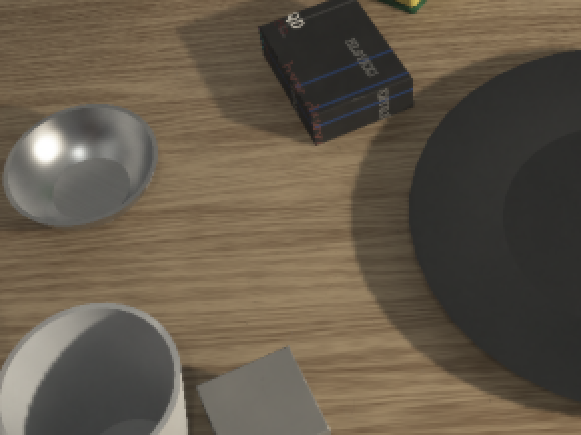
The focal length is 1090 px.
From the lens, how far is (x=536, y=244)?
0.610 meters

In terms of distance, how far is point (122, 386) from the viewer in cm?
55.4

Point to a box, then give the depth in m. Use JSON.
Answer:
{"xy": [336, 68], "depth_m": 0.673}

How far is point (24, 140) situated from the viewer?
2.186 ft

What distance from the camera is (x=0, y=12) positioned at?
2.567 feet

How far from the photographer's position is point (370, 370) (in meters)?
0.581

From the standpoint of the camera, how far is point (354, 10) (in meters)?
0.702

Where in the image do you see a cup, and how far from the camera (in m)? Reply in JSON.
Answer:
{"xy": [98, 412], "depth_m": 0.562}
